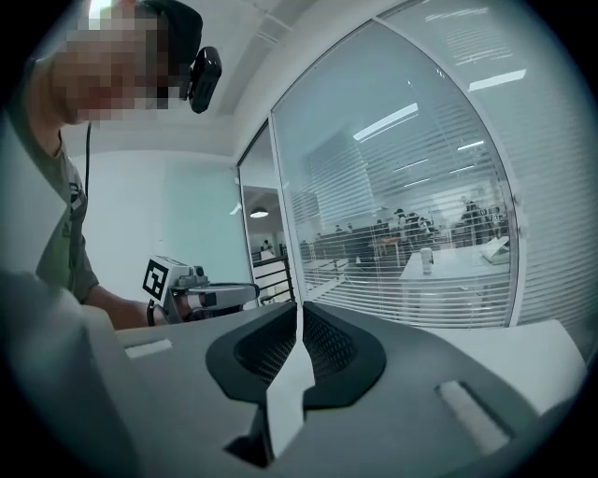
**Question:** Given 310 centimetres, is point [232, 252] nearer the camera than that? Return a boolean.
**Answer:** true

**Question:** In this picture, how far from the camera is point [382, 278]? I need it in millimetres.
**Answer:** 534 millimetres

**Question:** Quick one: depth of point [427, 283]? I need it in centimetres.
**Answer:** 39.6 centimetres

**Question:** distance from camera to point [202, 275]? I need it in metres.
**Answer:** 0.228 metres

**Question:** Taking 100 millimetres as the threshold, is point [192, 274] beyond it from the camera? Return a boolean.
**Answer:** true

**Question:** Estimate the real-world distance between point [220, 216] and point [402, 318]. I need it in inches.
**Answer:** 72.9 inches

